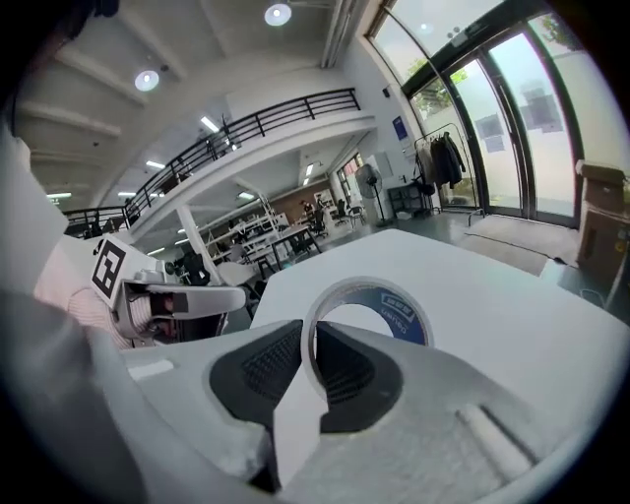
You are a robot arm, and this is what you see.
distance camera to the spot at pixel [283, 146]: 2934 millimetres.
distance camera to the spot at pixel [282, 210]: 6076 millimetres.
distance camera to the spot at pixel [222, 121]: 3115 millimetres.
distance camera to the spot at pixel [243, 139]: 3012 millimetres.
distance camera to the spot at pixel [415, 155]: 2286 millimetres.
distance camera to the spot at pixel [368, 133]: 3340 millimetres.
